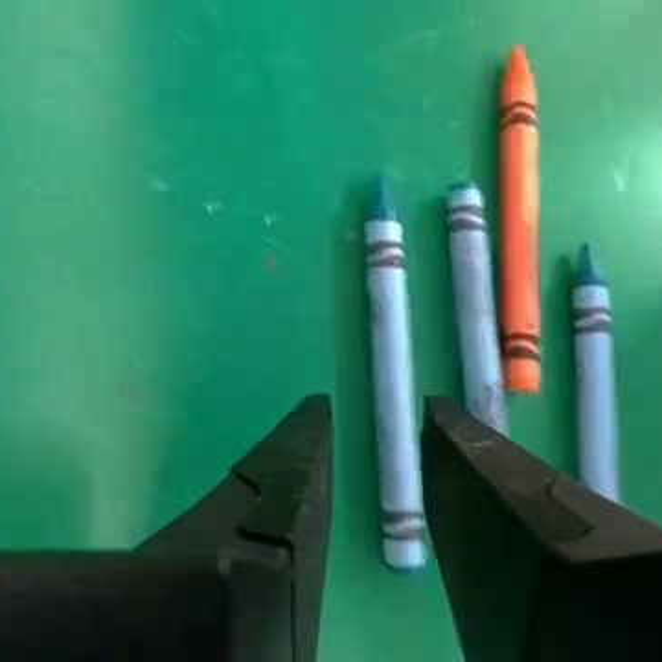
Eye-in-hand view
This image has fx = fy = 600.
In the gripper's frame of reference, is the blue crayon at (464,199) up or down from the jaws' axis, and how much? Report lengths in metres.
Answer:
up 0.033 m
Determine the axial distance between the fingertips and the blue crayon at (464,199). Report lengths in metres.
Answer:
0.053 m
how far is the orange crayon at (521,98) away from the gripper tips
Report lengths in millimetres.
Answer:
98 mm
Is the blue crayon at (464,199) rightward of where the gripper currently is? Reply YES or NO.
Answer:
YES
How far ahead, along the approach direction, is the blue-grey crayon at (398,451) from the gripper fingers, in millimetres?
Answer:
19 mm
